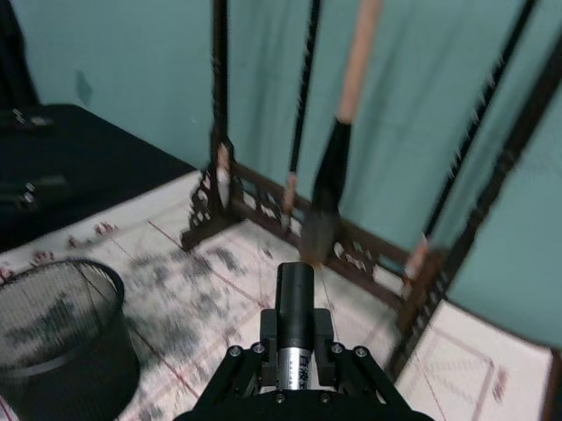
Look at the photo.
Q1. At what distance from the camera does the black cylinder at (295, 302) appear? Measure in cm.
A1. 16.2 centimetres.

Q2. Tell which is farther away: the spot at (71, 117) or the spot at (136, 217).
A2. The spot at (71, 117).

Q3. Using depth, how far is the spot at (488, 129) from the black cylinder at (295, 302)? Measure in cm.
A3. 23.3 centimetres.

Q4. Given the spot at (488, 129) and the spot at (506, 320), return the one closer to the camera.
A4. The spot at (488, 129).

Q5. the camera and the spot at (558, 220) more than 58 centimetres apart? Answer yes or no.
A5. No.

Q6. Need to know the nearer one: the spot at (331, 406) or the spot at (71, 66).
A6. The spot at (331, 406).

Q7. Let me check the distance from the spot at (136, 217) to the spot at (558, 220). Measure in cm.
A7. 41.7 centimetres.

